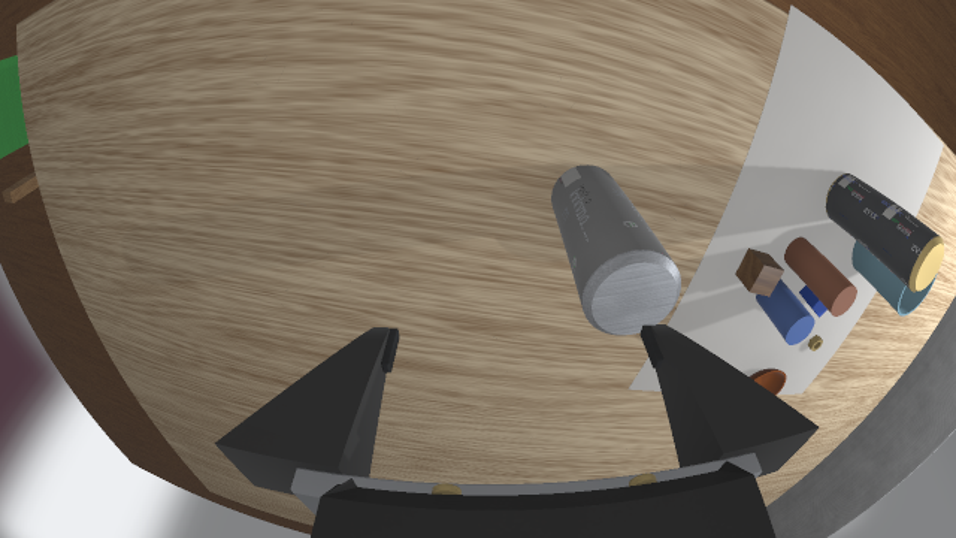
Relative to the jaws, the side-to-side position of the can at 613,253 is 0.05 m right.
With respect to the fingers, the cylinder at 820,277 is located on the right.
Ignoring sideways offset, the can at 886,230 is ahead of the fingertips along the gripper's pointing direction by 0.10 m.
